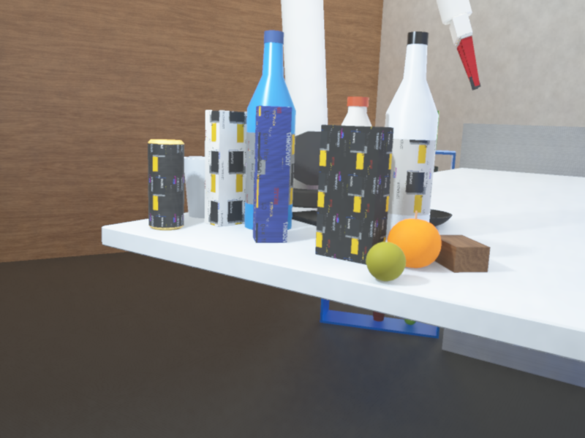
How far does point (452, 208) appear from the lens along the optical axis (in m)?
1.130

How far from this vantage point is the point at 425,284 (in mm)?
567

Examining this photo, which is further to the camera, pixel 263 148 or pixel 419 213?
pixel 419 213

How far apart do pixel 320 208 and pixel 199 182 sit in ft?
0.968

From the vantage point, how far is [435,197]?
130.2 cm

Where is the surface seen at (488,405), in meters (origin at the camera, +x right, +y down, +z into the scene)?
(0.764, 0.727, 2.043)

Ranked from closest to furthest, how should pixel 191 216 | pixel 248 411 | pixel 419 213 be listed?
1. pixel 419 213
2. pixel 191 216
3. pixel 248 411

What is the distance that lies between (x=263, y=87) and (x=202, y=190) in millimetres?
210

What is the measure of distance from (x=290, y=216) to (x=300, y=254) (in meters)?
0.165

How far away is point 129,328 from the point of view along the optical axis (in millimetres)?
2649

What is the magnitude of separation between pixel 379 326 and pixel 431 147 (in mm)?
2142

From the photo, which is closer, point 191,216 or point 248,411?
point 191,216

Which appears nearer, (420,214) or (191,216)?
(420,214)

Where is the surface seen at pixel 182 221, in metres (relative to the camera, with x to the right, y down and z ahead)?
(-0.168, 0.004, 0.801)

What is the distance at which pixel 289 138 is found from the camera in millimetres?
710

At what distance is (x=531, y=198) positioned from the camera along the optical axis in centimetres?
136.4

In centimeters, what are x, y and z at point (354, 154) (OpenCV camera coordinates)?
(7.4, -7.7, 62.7)

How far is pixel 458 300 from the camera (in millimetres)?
517

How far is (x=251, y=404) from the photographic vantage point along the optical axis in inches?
78.18

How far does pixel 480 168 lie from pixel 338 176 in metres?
1.877

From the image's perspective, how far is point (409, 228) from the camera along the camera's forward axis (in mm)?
609

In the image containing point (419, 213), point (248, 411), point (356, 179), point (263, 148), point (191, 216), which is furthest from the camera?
point (248, 411)

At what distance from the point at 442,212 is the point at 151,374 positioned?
5.422ft
